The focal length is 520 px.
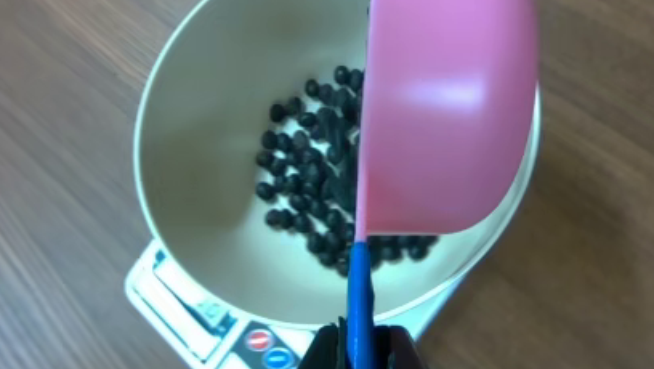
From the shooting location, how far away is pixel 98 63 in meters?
0.383

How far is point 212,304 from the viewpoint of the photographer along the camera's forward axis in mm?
291

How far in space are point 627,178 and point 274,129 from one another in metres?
0.188

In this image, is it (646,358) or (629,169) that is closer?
(646,358)

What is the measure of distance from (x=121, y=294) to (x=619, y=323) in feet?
0.922

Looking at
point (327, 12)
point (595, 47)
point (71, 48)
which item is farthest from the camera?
point (71, 48)

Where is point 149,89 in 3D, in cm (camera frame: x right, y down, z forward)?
(-7.8, -4.2, 23.3)

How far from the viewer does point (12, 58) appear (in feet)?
1.346

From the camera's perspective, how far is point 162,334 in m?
0.298

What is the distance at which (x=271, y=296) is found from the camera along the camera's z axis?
0.220 m

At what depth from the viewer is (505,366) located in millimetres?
257

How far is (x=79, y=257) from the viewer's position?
346mm

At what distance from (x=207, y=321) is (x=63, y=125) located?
18.9 cm

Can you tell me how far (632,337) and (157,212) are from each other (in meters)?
0.227

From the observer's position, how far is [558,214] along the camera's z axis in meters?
0.266

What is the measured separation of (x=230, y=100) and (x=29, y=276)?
0.641ft

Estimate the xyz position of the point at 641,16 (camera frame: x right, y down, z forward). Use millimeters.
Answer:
(179, -95, 278)

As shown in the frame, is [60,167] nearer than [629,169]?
No

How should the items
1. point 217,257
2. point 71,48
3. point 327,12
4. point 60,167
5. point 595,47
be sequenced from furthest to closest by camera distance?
point 71,48
point 60,167
point 595,47
point 327,12
point 217,257

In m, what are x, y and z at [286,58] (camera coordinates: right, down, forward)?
(-0.021, -0.067, 0.276)

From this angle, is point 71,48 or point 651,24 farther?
point 71,48

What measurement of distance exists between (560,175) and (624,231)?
4.2 centimetres

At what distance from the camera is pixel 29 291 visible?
351 millimetres
